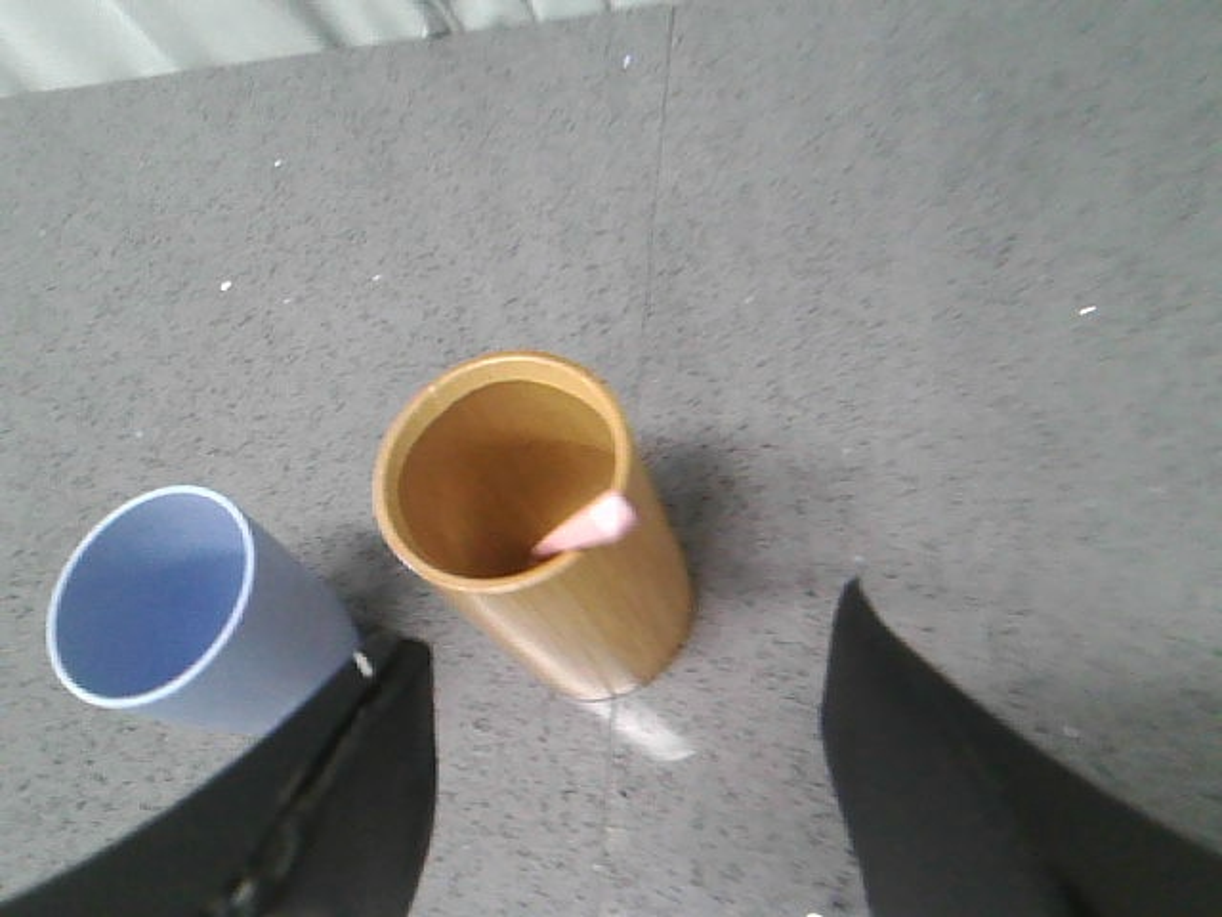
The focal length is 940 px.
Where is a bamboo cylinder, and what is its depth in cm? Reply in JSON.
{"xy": [516, 438], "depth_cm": 33.6}
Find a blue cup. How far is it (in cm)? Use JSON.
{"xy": [184, 619], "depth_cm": 37.9}
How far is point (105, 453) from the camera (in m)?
0.506
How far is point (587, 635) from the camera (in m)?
0.308
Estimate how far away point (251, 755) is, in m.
0.085
